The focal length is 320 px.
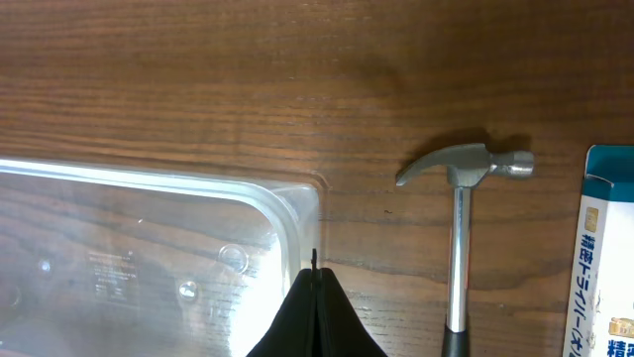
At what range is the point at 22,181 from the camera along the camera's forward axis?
0.792 ft

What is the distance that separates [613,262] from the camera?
147mm

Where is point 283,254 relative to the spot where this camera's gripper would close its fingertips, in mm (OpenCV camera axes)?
(-19, 14, 108)

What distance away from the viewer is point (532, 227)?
172 millimetres

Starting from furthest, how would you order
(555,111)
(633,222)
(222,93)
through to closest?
1. (222,93)
2. (555,111)
3. (633,222)

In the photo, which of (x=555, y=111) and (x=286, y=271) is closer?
(x=555, y=111)

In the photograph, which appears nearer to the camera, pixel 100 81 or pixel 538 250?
pixel 538 250

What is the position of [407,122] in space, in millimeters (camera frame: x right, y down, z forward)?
(53, -31, 181)

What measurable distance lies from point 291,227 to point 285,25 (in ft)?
0.400

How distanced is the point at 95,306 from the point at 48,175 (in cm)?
10.4

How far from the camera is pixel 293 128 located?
195 millimetres

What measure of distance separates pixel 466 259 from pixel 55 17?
0.310 m

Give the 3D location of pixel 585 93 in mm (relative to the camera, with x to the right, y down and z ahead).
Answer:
(138, -42, 162)

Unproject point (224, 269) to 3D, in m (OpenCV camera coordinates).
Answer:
(-0.059, 0.061, 0.213)

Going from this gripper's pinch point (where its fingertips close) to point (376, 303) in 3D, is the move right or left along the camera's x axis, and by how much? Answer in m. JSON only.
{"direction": "right", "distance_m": 0.038}

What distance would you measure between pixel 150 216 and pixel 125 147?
5.1 cm

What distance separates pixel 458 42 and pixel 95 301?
0.979 feet

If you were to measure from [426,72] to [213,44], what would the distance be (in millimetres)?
130

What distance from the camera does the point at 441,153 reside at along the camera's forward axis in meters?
0.169

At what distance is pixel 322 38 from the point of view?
7.35 inches

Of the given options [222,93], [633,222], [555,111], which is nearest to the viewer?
[633,222]

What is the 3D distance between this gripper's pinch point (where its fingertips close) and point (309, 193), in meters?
0.104

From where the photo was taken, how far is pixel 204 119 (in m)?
0.206

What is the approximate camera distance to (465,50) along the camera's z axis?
0.563 ft

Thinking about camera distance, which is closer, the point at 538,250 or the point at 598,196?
the point at 598,196

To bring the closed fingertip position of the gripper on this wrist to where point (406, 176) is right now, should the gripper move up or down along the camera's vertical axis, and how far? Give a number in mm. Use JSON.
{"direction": "up", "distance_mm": 35}

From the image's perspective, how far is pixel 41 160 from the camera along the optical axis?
236 millimetres
